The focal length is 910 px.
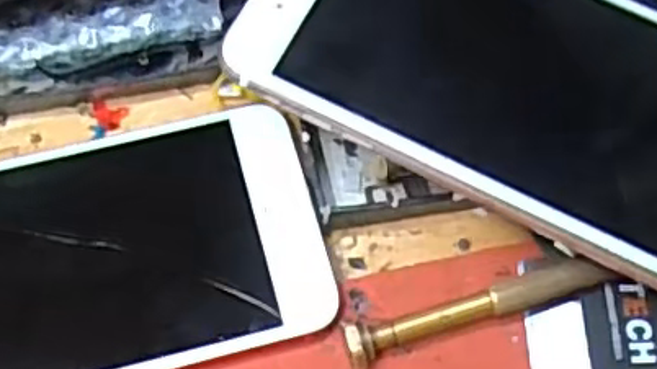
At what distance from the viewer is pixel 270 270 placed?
0.852ft

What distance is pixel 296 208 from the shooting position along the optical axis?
0.882 feet

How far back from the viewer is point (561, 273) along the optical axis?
256 millimetres

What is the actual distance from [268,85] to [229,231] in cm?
4.5

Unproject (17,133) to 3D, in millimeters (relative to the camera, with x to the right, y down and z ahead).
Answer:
(-98, -16, 287)

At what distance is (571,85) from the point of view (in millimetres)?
259

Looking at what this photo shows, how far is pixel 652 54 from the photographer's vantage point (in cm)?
26.3

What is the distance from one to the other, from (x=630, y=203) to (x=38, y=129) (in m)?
0.179

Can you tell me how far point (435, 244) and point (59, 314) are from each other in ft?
0.366

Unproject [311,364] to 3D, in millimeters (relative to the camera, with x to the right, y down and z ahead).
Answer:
(-5, 50, 253)

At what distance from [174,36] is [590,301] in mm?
143

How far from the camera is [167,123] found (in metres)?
0.290

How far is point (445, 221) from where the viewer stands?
281 millimetres

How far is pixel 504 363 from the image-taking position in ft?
0.843

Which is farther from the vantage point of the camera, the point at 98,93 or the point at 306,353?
the point at 98,93

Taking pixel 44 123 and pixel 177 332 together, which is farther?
pixel 44 123

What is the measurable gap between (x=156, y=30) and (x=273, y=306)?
88 millimetres

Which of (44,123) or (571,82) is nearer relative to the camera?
(571,82)

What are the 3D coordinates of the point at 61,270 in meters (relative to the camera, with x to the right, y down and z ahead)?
(-0.077, 0.025, 0.264)

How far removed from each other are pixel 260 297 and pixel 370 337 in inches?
1.29

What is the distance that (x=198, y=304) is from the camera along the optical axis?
258mm
